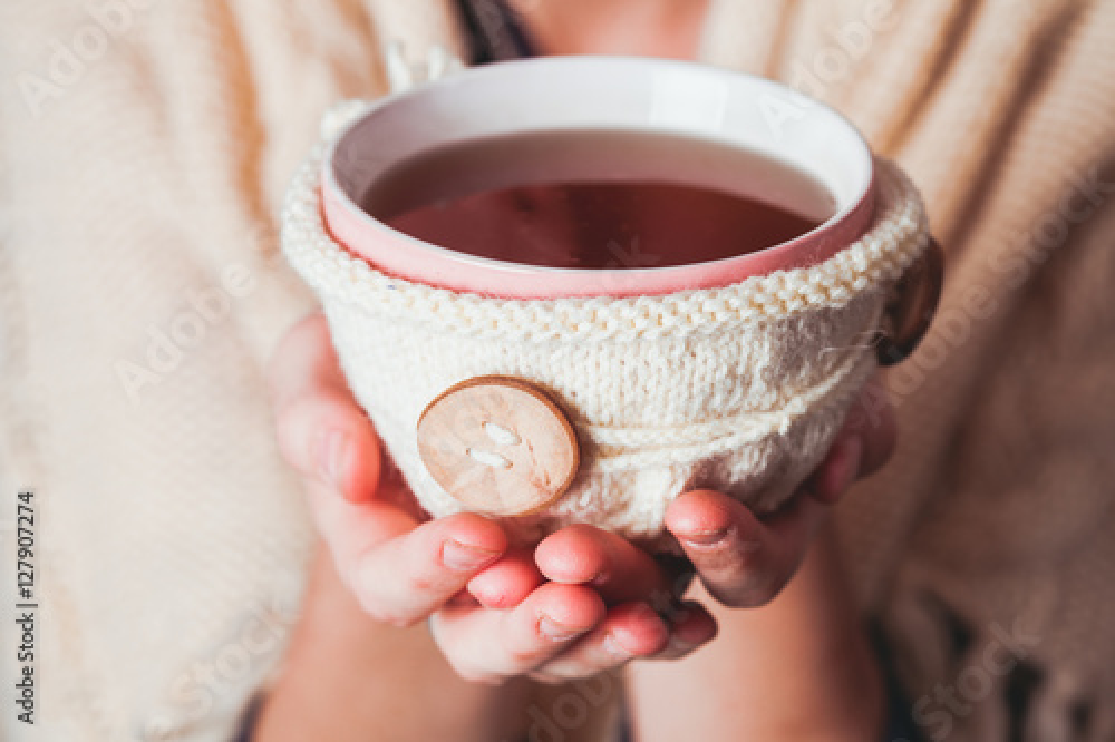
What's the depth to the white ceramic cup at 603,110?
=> 36.0 centimetres
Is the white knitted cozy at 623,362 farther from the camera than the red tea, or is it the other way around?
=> the red tea
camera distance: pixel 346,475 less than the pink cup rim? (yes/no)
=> no
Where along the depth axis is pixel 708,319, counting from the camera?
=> 26.9 centimetres
